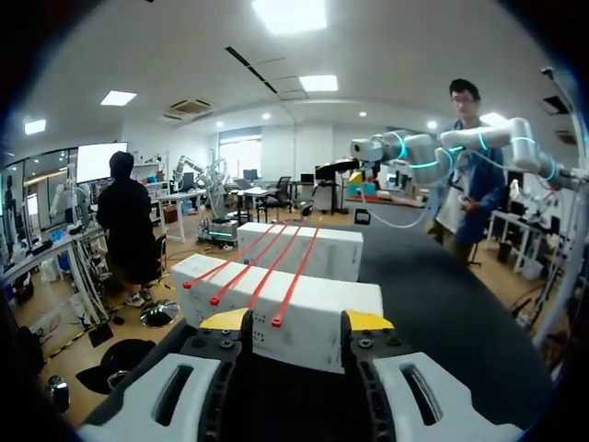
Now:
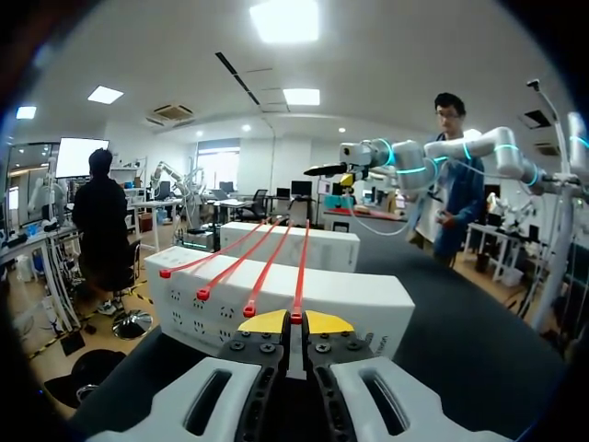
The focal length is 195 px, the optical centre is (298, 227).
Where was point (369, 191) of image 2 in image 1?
[393, 174]
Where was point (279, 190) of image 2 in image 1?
[303, 175]
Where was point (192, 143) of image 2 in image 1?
[213, 133]
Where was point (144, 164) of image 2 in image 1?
[166, 158]
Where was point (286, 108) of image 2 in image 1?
[304, 94]
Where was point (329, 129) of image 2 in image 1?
[349, 113]
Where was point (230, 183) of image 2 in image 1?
[254, 171]
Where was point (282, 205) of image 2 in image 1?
[306, 191]
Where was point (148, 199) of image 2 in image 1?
[172, 191]
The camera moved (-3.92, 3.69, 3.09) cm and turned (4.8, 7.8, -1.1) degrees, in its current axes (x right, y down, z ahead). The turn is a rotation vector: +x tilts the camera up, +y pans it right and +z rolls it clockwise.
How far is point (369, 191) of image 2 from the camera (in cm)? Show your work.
In image 1: (393, 174)
Lens distortion: too large to triangulate
Estimated depth ≈ 518.1 cm
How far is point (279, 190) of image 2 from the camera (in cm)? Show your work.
In image 1: (303, 175)
Lens distortion: small
Without the rotation = (303, 175) rotated by (-4.8, -7.8, 1.1) degrees = (277, 192)
Parallax in x = 277 − 279 = -2 px, too small to triangulate
Estimated depth ≈ 491.1 cm
